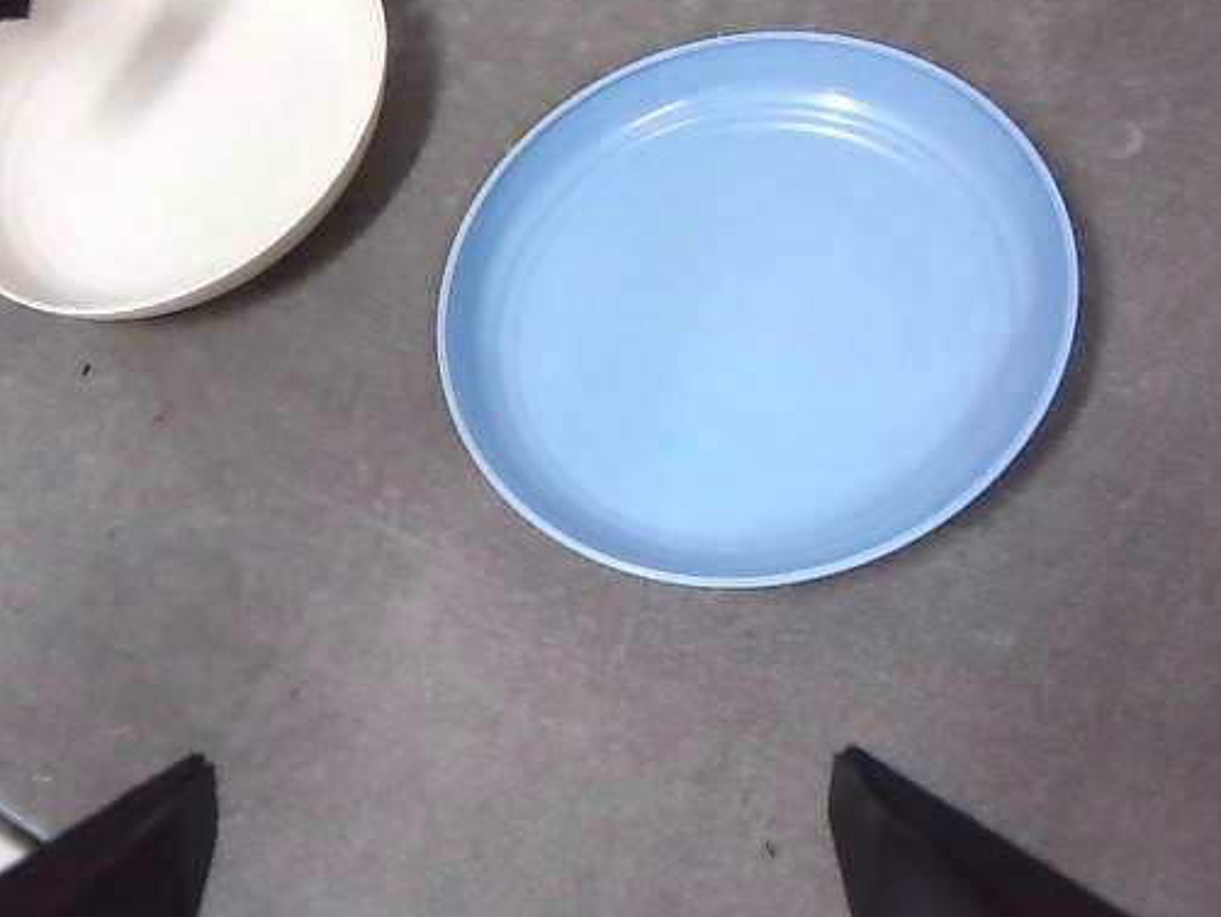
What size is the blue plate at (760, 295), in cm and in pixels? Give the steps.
Actual span ≈ 19.8 cm
Edge pixels: (441, 310), (1073, 310)
Span in pixels = 1073 − 441 = 632 px
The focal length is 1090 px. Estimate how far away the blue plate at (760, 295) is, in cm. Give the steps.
Distance from the camera = focal length × actual span / span in pixels = 1090 × 19.8 / 632 = 34.1 cm
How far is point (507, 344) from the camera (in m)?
0.385
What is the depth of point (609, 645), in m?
0.348
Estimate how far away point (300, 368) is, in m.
0.413
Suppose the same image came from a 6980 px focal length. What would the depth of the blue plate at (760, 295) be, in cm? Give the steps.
Distance from the camera = focal length × actual span / span in pixels = 6980 × 19.8 / 632 = 218.7 cm
